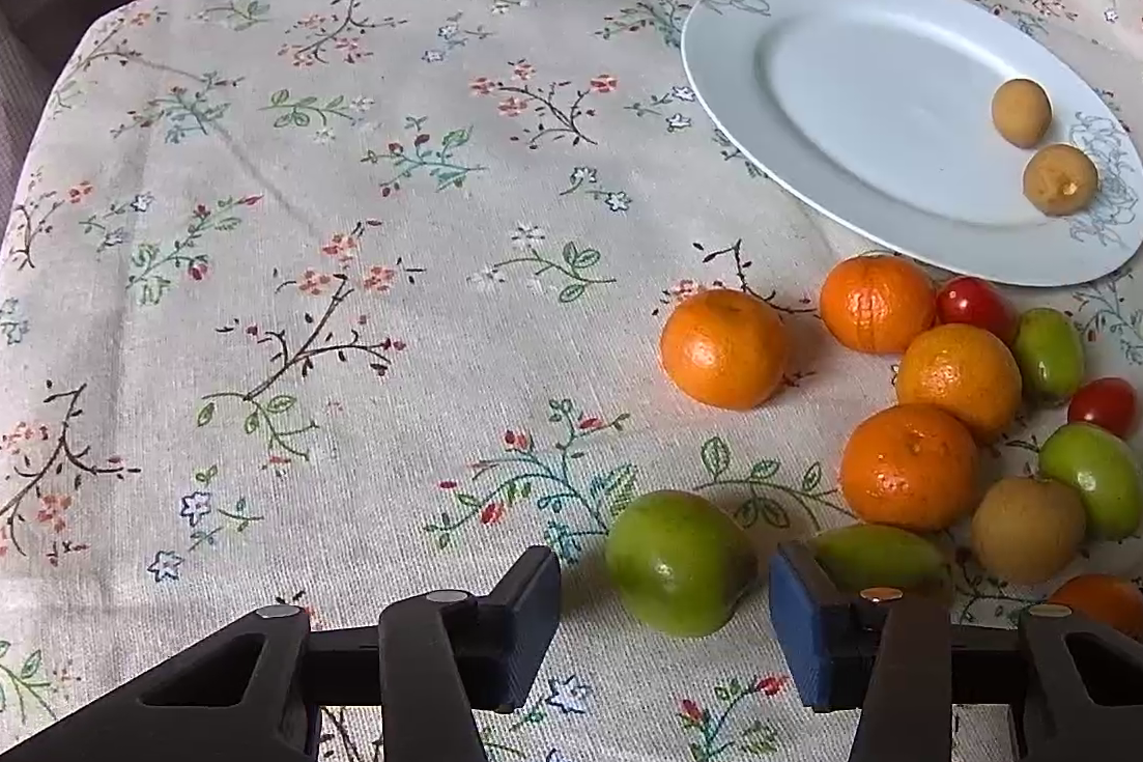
Answer: to be horizontally centred in the photo, the white plate @ column 836, row 117 moves left.
The way the green fruit @ column 678, row 560 must go, vertically in the frame, to land at the white plate @ column 836, row 117 is up.
Camera depth of the white plate @ column 836, row 117 relative to the green fruit @ column 678, row 560: farther.
